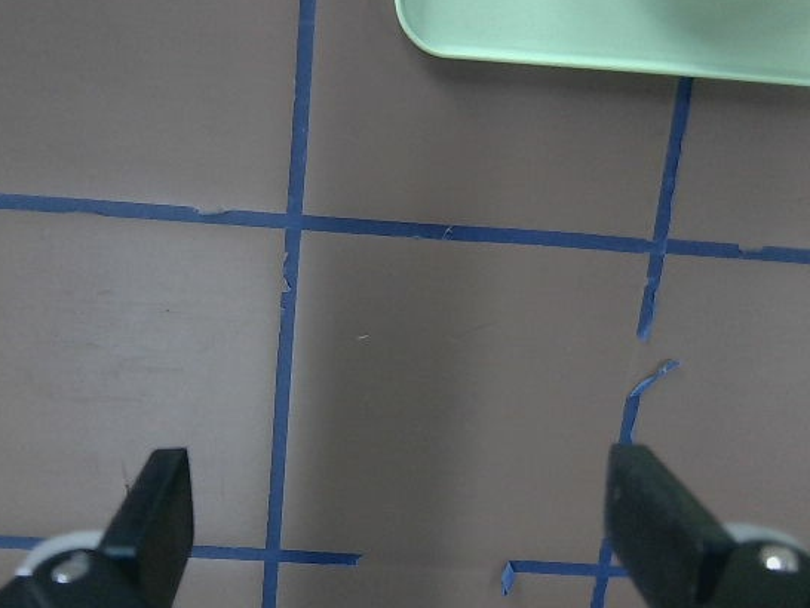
gripper translation to the mint-green rectangular tray at pixel column 597, row 6	13.5 cm to the right / 15.8 cm up / 30.7 cm forward
